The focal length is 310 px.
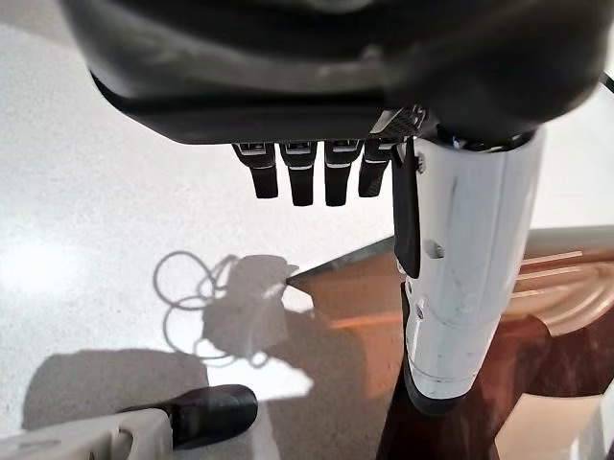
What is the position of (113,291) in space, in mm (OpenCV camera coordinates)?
(-277, 92, 425)

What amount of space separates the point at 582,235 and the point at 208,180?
0.50m

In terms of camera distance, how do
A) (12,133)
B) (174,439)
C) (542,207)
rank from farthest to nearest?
(542,207), (12,133), (174,439)

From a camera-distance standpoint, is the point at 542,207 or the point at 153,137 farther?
the point at 542,207

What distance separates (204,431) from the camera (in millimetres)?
357

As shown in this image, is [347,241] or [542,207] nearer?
[347,241]

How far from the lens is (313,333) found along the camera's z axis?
18.70 inches

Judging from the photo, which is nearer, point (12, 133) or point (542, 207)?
point (12, 133)

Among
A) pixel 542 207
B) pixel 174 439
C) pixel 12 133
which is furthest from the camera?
pixel 542 207

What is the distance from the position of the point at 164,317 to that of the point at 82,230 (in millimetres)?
176

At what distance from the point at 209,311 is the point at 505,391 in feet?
1.64

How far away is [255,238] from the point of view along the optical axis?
51.5 centimetres

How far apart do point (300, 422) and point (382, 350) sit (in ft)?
0.53

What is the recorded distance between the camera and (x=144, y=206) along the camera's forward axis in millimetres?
485

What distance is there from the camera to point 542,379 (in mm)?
543

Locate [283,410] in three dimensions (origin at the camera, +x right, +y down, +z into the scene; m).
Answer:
(-0.044, 0.253, 0.422)

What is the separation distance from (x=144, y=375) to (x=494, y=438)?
1.736 ft

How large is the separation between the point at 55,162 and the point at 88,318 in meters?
0.25

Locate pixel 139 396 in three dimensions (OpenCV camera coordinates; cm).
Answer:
(-21.9, 21.4, 38.6)

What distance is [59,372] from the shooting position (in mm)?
375

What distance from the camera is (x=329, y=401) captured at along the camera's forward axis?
44.2 centimetres

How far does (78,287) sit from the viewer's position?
416mm

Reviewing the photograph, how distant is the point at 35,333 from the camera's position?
0.39 meters
